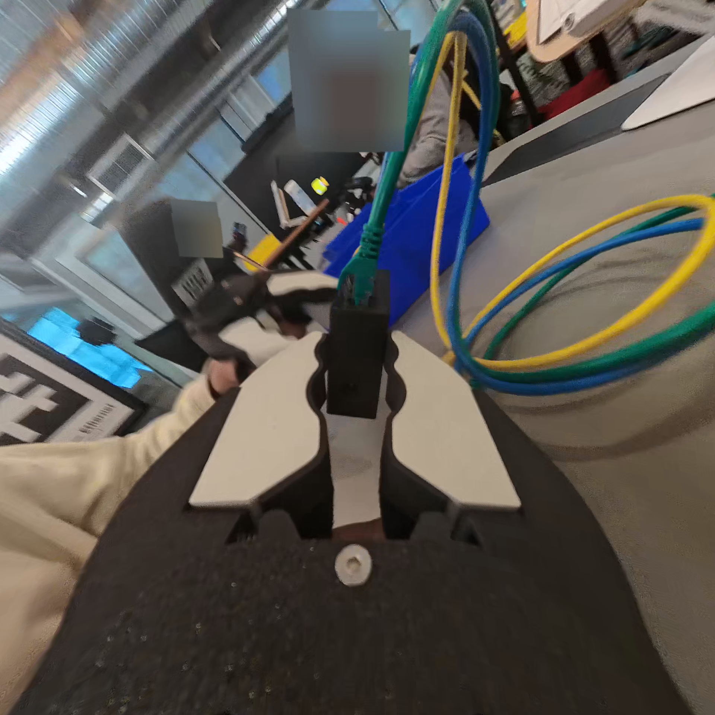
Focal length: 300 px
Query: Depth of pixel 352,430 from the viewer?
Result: 331 mm.
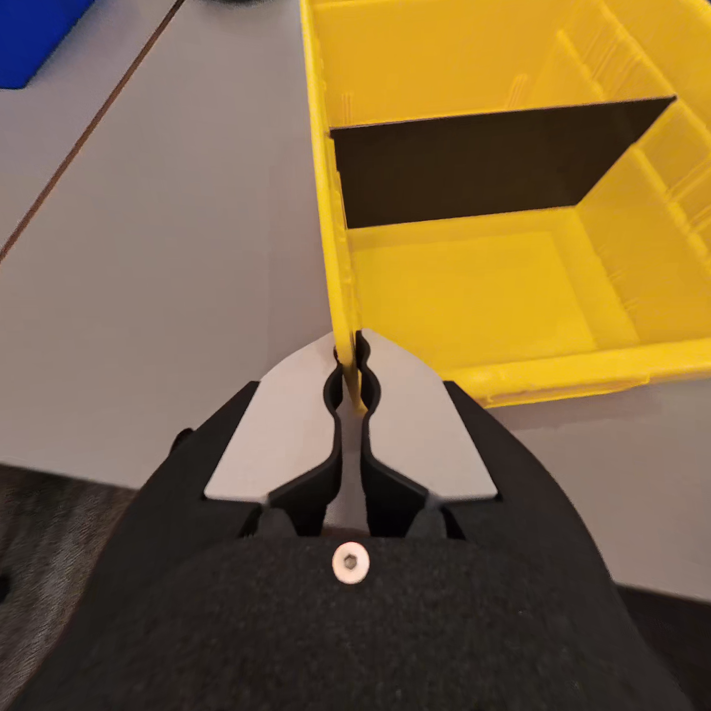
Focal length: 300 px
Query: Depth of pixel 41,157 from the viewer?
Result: 290 mm.
